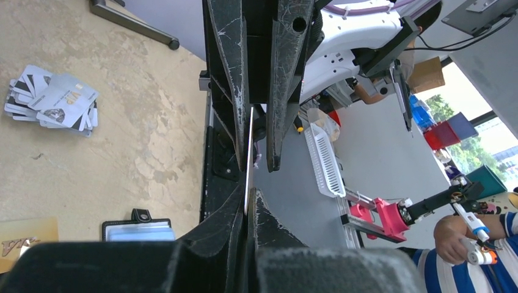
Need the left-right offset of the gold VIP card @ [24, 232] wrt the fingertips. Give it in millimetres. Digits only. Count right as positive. -268
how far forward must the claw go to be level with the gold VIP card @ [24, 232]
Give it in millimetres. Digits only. 48
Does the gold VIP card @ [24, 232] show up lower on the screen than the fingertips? yes
